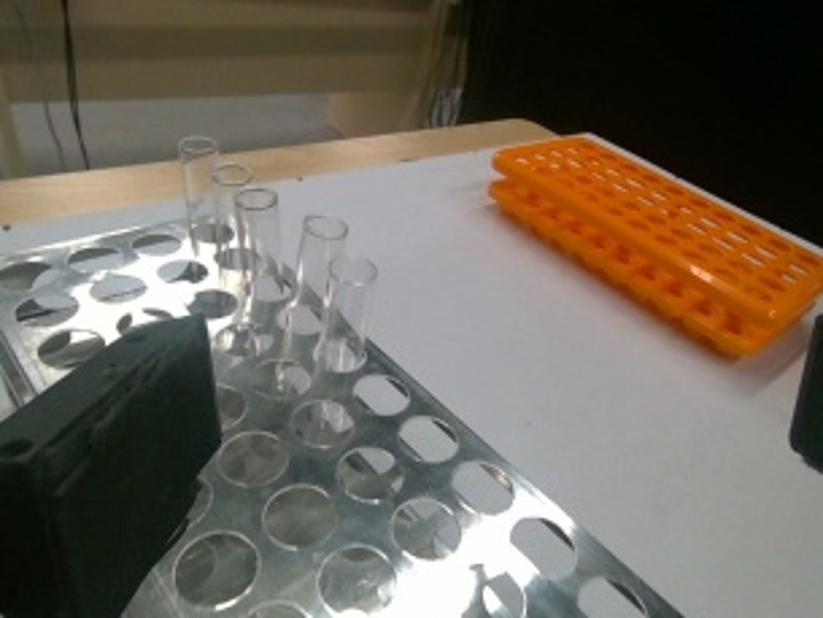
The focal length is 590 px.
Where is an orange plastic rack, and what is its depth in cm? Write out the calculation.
Location: (686, 255)
Opposite edges: (502, 151), (797, 319)
Apparent size = √((797 - 502)² + (319 - 151)²) = 339 px
Real size ≈ 24.4 cm
Depth = focal length × real size / apparent size = 590 × 24.4 / 339 = 42.5 cm
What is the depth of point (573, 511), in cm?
26.2
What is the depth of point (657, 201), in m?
0.443
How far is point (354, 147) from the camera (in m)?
0.593
